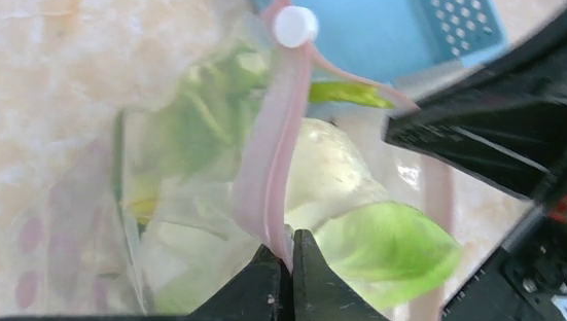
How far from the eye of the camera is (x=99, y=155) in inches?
15.55

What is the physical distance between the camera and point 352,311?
0.082m

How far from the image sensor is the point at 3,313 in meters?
0.352

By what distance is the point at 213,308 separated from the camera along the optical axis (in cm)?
8.2

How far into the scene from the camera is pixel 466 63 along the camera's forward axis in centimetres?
41.5

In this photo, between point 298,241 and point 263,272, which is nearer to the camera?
point 263,272

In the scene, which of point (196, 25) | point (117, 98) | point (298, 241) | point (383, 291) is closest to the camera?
point (298, 241)

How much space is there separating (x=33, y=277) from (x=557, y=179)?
379 mm

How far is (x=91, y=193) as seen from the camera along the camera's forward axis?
0.387 m

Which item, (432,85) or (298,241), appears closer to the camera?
(298,241)

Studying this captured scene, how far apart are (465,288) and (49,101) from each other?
1.468 ft

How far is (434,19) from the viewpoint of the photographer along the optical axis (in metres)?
0.503

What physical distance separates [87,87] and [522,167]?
35.5 centimetres

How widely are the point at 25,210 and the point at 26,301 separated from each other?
7.5 cm

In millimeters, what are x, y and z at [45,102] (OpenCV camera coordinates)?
(-207, -50, 392)

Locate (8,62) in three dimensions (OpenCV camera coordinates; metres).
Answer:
(-0.238, -0.085, 0.390)

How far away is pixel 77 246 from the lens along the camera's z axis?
0.376m

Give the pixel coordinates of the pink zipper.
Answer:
(263, 157)
